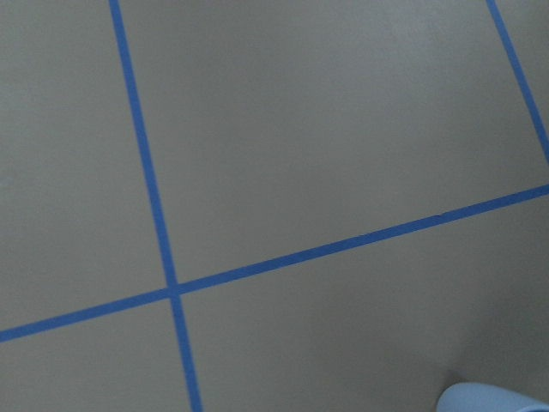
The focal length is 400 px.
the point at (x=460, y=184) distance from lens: 374 mm
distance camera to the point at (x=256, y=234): 356 mm
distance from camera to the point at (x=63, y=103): 360 mm
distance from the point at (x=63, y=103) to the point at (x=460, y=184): 372 mm
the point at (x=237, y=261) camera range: 351 mm
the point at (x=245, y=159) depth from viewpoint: 364 mm
